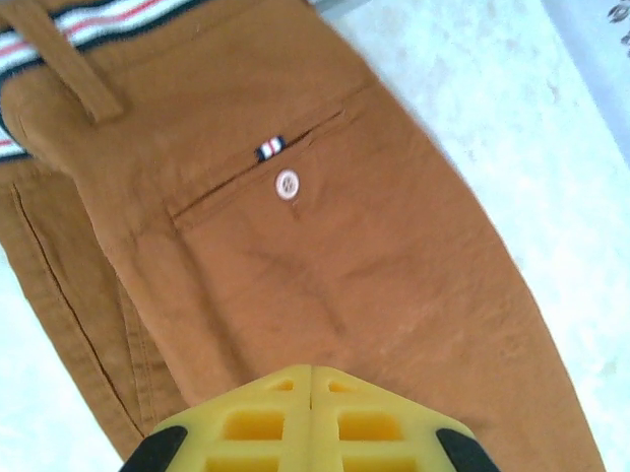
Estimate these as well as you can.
Are the camera and the waistband at <83, 27> more than 9.6 cm apart?

Yes.

How far off is the surface at <188, 71> from whoever took this picture?

23.5 cm.

Which has the larger depth value, the surface at <610, 171> or the surface at <490, 358>?

The surface at <610, 171>.

Between the surface at <594, 166> and the surface at <174, 418>, which is nearer the lens?

The surface at <174, 418>.

Camera-to-surface at <253, 154> range?

23.5 cm.

